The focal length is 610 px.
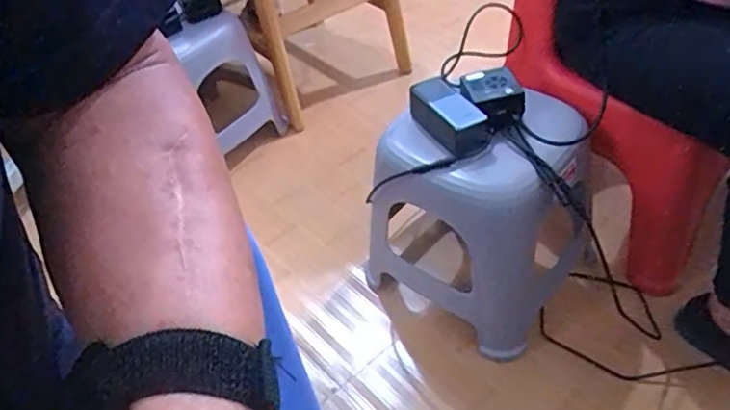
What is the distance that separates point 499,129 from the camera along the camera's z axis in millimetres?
859

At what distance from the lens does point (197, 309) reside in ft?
0.690

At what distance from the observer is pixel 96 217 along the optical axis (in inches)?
9.15

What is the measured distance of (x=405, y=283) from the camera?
1014mm

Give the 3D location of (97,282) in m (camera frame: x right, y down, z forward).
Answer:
(-0.096, 0.028, 0.218)

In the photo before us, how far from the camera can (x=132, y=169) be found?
0.242 metres

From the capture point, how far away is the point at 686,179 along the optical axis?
2.858 feet

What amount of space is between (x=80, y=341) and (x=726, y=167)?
2.694 feet

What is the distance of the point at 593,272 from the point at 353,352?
0.432m

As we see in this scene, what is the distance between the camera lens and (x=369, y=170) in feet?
4.595

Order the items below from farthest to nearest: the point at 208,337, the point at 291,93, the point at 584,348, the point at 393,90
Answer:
1. the point at 393,90
2. the point at 291,93
3. the point at 584,348
4. the point at 208,337

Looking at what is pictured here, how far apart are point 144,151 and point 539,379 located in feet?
2.682

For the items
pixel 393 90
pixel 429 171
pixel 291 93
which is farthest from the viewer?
pixel 393 90

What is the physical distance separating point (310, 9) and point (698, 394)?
1494 millimetres

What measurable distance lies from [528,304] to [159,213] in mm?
844

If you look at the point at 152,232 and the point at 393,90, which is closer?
the point at 152,232

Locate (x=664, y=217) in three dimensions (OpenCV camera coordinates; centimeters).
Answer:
(47.0, 1.9, 95.6)

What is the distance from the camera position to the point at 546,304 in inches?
39.28

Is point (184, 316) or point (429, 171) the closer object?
point (184, 316)

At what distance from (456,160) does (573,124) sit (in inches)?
9.26

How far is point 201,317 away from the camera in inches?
8.20

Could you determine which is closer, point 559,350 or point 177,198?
point 177,198

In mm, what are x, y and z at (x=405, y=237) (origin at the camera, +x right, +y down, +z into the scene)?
(81, 64, 1206)
